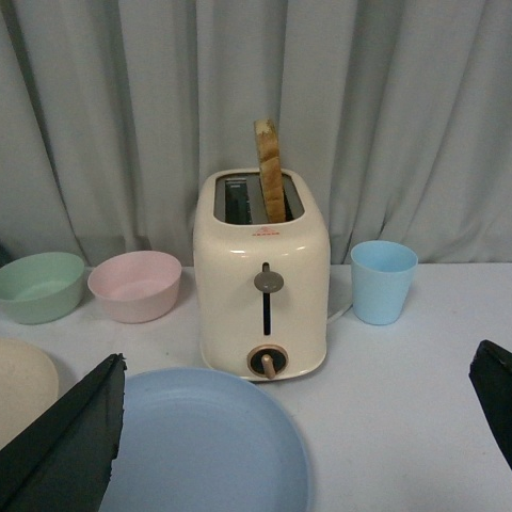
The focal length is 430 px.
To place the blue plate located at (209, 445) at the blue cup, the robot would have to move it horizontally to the right in the image.
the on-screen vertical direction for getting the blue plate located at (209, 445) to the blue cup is up
